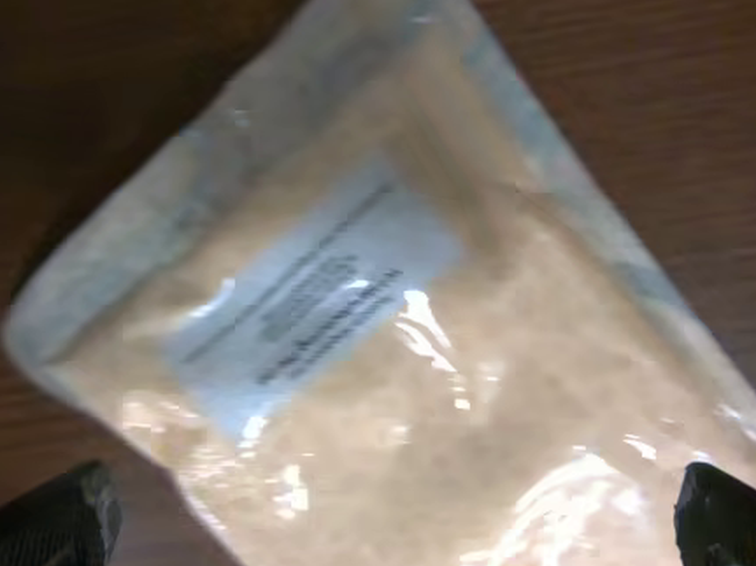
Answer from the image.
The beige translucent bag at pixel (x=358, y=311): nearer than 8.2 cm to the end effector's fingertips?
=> yes
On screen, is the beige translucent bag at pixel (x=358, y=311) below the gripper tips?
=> no
